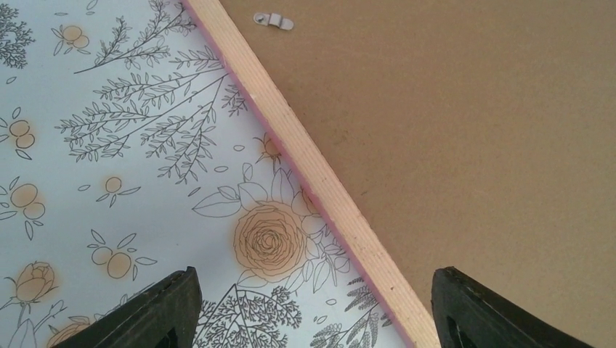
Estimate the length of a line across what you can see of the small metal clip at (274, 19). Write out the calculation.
Physical size: about 2.4 cm
Edge pixels: (254, 15), (293, 24)
Size in the image = sqrt((293 - 254)^2 + (24 - 15)^2) = 40 px
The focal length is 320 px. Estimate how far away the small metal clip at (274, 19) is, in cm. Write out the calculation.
Distance = focal length * physical size / size in the image = 320 * 2.4 / 40 = 19.2 cm
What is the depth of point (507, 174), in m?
0.19
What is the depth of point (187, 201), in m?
0.17
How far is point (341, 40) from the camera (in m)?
0.19
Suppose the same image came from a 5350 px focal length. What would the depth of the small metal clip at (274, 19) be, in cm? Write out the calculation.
Distance = focal length * physical size / size in the image = 5350 * 2.4 / 40 = 321.0 cm
